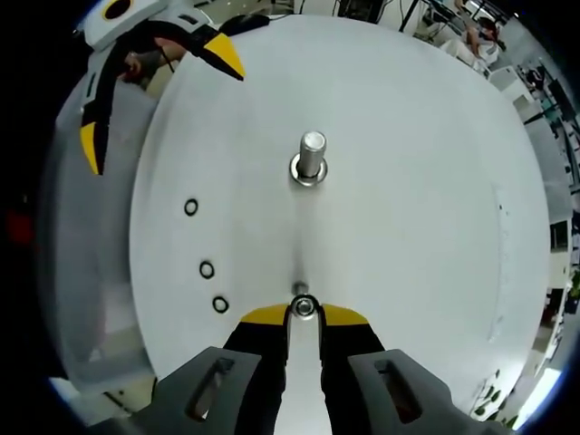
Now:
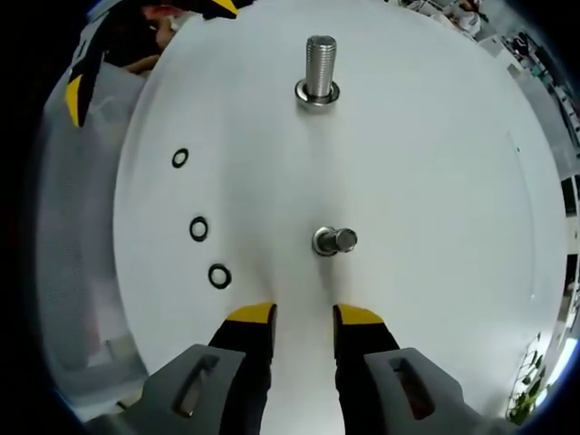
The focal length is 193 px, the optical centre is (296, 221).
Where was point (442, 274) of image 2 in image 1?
[387, 320]
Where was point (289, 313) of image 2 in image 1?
hidden
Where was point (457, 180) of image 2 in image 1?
[418, 248]
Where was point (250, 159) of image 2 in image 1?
[248, 223]
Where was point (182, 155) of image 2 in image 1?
[193, 205]
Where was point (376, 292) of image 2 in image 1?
hidden
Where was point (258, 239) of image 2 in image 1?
[251, 284]
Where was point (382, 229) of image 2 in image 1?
[341, 287]
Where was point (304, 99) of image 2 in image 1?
[296, 176]
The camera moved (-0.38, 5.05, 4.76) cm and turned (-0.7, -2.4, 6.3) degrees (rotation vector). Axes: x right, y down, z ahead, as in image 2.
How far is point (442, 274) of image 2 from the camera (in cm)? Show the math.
In image 1: (387, 320)
Lens distortion: too large to triangulate
Depth ≈ 12.2 cm
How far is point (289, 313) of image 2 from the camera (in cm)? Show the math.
In image 1: hidden, so can't triangulate
Depth ≈ 12.3 cm
